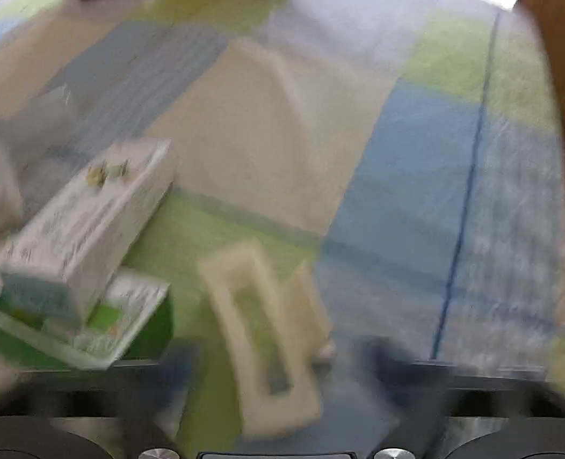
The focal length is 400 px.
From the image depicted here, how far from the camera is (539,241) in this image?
22.3 cm

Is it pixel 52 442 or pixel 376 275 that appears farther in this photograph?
pixel 376 275

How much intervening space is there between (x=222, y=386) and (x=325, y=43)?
0.965ft

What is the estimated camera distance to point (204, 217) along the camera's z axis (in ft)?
0.747

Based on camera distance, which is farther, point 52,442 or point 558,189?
point 558,189

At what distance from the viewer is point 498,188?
9.66 inches

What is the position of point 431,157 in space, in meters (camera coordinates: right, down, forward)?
(0.101, -0.050, 0.258)

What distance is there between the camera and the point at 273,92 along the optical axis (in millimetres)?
291

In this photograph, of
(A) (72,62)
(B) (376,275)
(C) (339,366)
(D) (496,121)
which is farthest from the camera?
(A) (72,62)

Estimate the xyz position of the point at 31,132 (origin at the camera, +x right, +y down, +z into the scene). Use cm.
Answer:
(-18.4, -7.4, 24.9)

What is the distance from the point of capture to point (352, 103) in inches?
11.23

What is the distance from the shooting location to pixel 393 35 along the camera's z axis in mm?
347

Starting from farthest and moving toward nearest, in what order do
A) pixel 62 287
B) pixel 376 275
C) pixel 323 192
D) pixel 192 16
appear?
pixel 192 16 > pixel 323 192 > pixel 376 275 > pixel 62 287

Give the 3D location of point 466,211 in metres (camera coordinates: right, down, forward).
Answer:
(0.116, -0.012, 0.234)

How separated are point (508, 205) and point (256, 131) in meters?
0.177

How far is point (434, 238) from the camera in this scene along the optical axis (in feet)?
0.731

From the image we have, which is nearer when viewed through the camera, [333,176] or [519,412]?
[519,412]

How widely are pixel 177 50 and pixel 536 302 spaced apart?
338 millimetres

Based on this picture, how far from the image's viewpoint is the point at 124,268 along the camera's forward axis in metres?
0.208

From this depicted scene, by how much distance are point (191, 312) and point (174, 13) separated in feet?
1.063

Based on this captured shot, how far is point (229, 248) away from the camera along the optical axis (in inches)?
8.51

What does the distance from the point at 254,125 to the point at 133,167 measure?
97 millimetres

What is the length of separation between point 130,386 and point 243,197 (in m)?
0.165
